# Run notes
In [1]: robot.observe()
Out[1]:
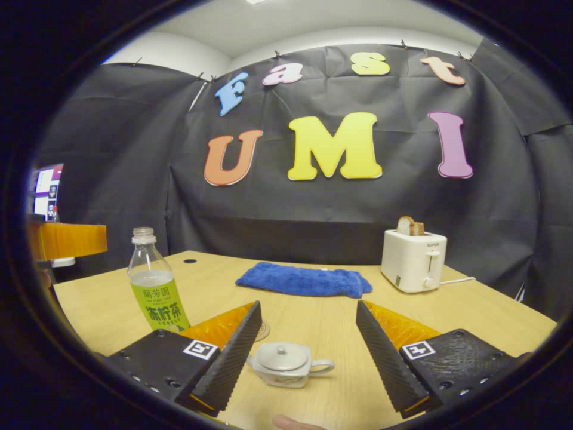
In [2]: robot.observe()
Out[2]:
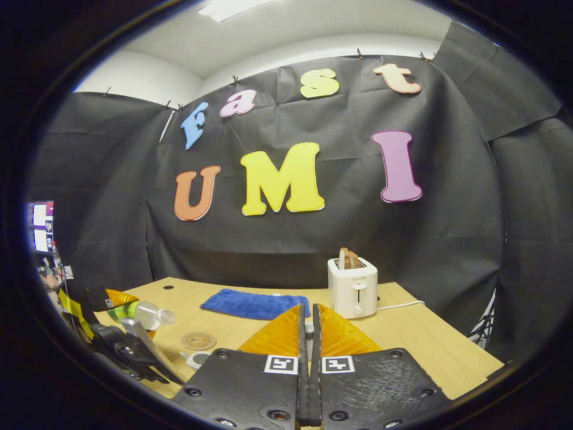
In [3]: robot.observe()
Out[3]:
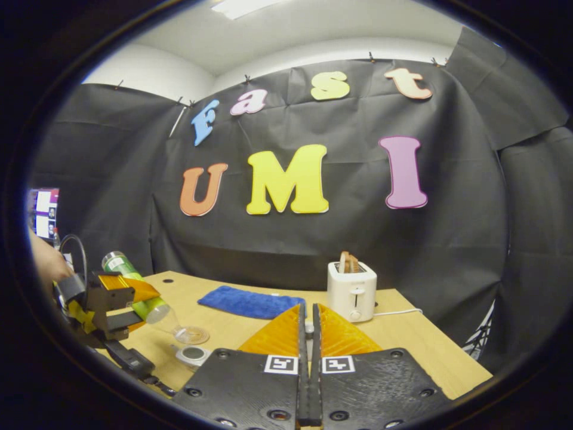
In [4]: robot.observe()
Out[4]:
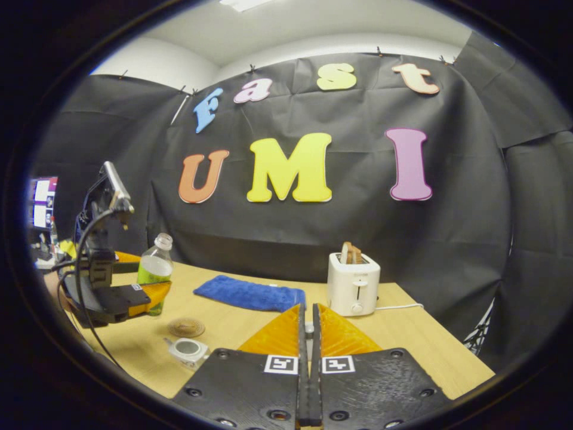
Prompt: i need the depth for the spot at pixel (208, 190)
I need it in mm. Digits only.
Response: 889

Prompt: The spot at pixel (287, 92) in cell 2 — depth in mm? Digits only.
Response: 808

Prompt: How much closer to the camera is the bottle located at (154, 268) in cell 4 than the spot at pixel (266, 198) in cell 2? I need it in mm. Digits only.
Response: 505

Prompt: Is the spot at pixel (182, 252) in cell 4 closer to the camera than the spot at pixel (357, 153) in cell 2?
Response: no

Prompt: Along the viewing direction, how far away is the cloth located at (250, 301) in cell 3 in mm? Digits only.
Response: 617

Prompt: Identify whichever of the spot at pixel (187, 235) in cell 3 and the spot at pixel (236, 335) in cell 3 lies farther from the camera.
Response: spot at pixel (187, 235) in cell 3

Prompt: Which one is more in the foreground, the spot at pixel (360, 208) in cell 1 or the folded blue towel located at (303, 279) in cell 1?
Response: folded blue towel located at (303, 279) in cell 1

